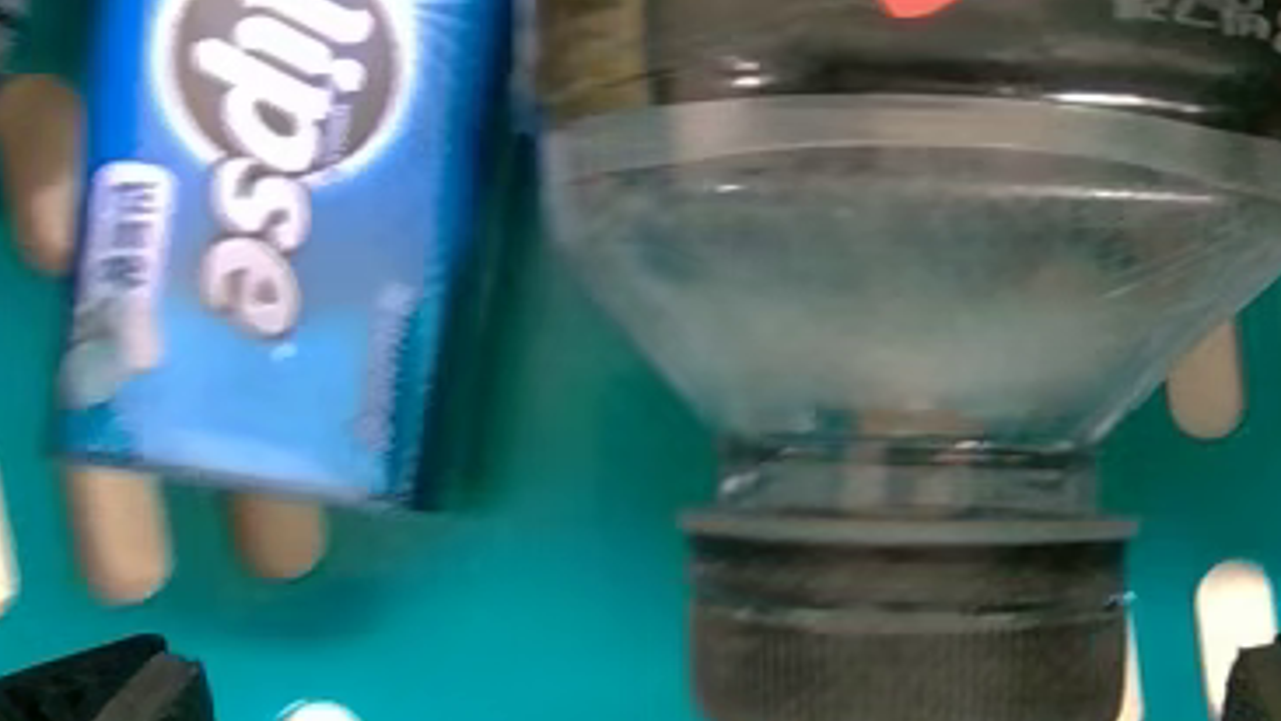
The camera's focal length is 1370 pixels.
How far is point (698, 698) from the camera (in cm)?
12.0
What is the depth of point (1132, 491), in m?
0.161
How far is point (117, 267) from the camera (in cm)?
12.9
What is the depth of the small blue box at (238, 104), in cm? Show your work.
Actual size ≈ 3.9 cm
Endpoints: (88, 92), (510, 128)
Apparent size = sqrt((510 - 88)^2 + (128 - 92)^2) = 424 px
Depth = focal length * actual size / apparent size = 1370 * 3.9 / 424 = 12.6 cm
